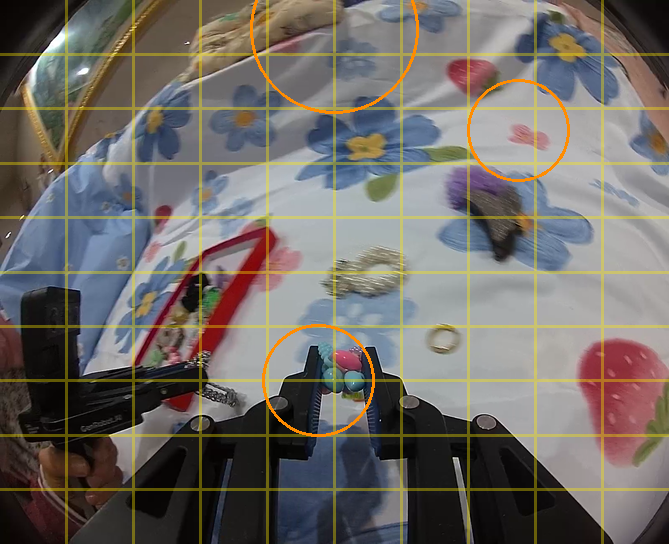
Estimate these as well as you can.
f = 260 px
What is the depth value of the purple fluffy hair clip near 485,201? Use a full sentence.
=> The purple fluffy hair clip near 485,201 has a depth from the camera of 22.3 cm.
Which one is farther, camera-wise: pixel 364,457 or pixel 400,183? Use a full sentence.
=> Comparing how far pixel 364,457 and pixel 400,183 are from the camera, the farther is pixel 400,183.
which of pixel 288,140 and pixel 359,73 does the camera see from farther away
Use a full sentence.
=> Between pixel 288,140 and pixel 359,73, the more distant from the lens is pixel 288,140.
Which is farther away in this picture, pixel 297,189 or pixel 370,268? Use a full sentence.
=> Of pixel 297,189 and pixel 370,268, the one farther from the camera is pixel 297,189.
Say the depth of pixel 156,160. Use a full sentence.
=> Looking through the camera, pixel 156,160 is about 54.2 cm away.
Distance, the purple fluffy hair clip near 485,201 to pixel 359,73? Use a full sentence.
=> The distance of the purple fluffy hair clip near 485,201 from pixel 359,73 is about 41.3 cm.
